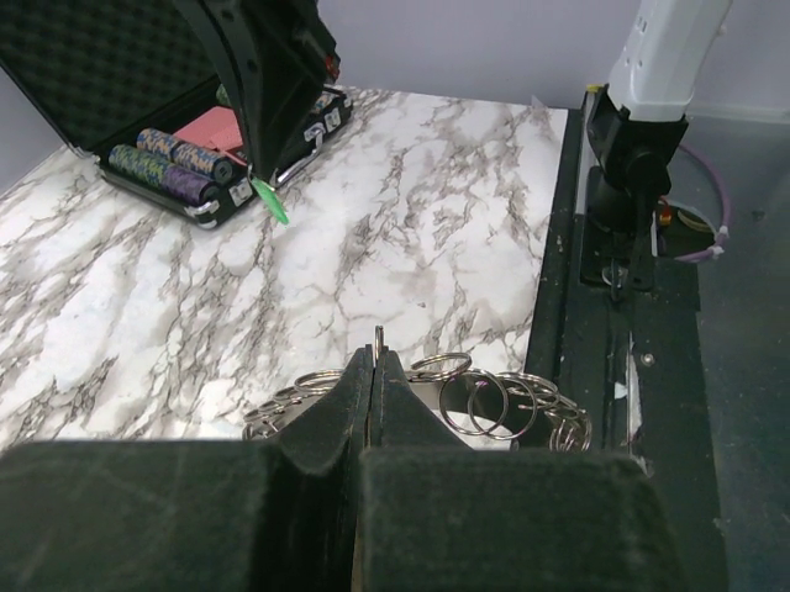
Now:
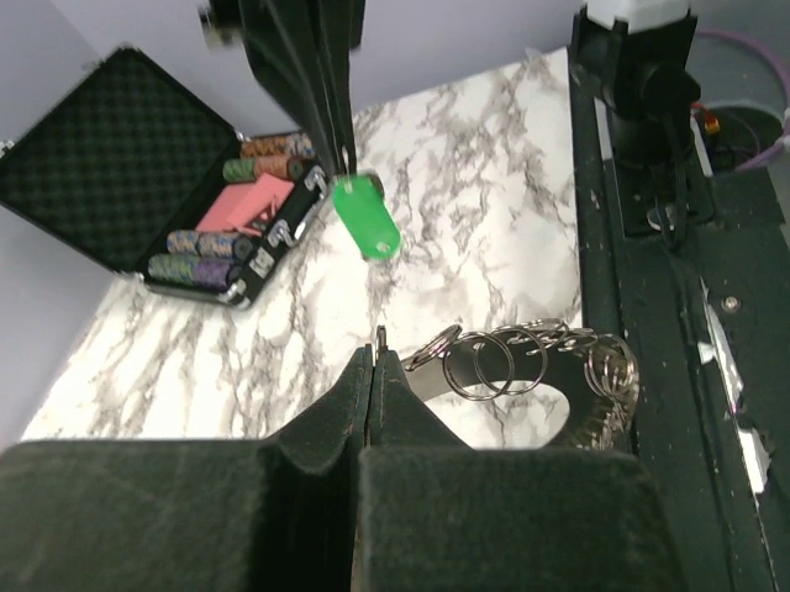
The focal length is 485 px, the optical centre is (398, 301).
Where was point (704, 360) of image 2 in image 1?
[617, 396]
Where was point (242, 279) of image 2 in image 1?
[218, 200]
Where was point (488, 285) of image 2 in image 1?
[455, 284]
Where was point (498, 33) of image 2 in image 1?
[515, 73]
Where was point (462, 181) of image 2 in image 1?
[451, 187]
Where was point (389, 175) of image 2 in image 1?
[384, 157]
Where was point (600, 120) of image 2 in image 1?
[581, 181]
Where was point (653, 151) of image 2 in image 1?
[622, 220]
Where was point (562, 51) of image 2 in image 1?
[563, 111]
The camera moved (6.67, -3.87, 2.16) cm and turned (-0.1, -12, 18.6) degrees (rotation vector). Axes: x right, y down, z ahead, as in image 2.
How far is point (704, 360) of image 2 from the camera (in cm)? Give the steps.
Same point in image 1: (617, 396)
Lens distortion: small
Corrected for the turn = (617, 396) rotated by (0.1, 12, -18.6) degrees = (775, 305)
Shift in x = 775 − 704 = 71 px
Pixels from centre = 775 − 398 = 377 px
Depth = (focal length × move right − pixels from centre × move ahead) ÷ shift = (485 × 6.67 − 377 × 2.16) ÷ 71 = (3234.95 − 814.32) ÷ 71 = 2420.63 ÷ 71 = 34.1 cm
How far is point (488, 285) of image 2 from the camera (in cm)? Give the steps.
Same point in image 1: (455, 284)
Lens distortion: small
Corrected for the turn = (455, 284) rotated by (0.1, 12, -18.6) degrees = (551, 247)
Shift in x = 551 − 488 = 63 px
Pixels from centre = 551 − 398 = 153 px
Depth = (focal length × move right − pixels from centre × move ahead) ÷ shift = (485 × 6.67 − 153 × 2.16) ÷ 63 = (3234.95 − 330.48) ÷ 63 = 2904.47 ÷ 63 = 46.1 cm
